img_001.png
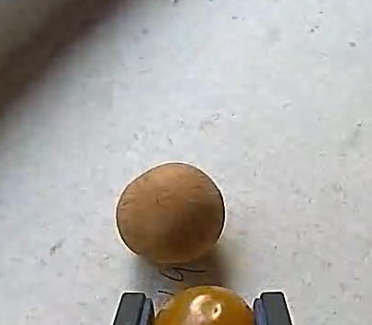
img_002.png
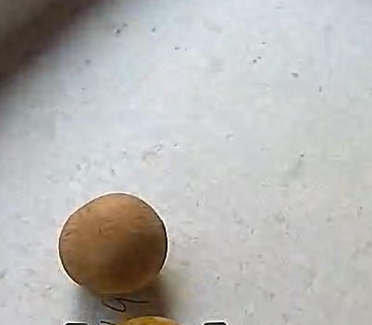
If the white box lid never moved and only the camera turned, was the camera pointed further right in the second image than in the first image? yes
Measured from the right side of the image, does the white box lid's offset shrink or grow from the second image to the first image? shrink
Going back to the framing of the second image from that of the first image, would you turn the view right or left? right
